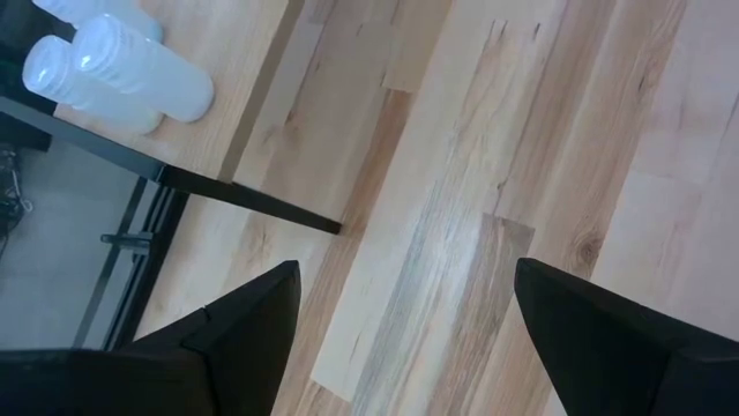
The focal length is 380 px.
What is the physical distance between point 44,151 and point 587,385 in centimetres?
289.4

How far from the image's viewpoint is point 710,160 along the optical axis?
0.242 meters

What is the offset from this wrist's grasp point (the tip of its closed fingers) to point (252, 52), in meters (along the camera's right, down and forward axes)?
(-0.082, -0.113, 0.111)

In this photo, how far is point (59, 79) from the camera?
190mm

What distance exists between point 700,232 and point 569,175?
0.085 metres

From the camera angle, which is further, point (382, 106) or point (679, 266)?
point (382, 106)

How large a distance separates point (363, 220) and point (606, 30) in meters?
0.243

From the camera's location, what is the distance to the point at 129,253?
441 mm

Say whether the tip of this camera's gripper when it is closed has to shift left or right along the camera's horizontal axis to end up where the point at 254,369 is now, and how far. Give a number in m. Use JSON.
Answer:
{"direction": "left", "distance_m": 0.034}

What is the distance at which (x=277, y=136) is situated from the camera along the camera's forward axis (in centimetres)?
39.5

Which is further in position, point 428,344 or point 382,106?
point 382,106

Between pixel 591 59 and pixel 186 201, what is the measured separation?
1.391ft

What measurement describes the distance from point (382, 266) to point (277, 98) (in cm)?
21.9

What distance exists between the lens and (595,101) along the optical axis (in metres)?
0.277

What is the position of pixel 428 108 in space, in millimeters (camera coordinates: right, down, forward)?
(49, -92, 331)

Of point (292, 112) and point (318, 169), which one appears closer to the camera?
point (318, 169)

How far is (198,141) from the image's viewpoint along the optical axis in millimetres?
223

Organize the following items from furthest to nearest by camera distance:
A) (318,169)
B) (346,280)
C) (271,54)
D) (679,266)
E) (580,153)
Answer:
(318,169)
(346,280)
(580,153)
(679,266)
(271,54)

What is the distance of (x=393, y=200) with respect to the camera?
0.329 meters

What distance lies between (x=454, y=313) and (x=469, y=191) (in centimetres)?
9.8

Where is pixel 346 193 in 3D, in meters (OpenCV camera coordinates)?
(-0.024, -0.017, 0.348)

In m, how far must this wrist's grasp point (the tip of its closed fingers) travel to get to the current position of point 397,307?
0.209

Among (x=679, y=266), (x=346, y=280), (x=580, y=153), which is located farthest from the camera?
(x=346, y=280)

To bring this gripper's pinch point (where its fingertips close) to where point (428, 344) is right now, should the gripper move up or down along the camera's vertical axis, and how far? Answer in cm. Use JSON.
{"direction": "down", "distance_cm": 8.6}

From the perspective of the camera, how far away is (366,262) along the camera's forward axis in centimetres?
32.8

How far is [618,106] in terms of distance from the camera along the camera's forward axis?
10.63 inches

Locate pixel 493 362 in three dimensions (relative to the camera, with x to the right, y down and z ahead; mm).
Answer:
(88, 110, 273)
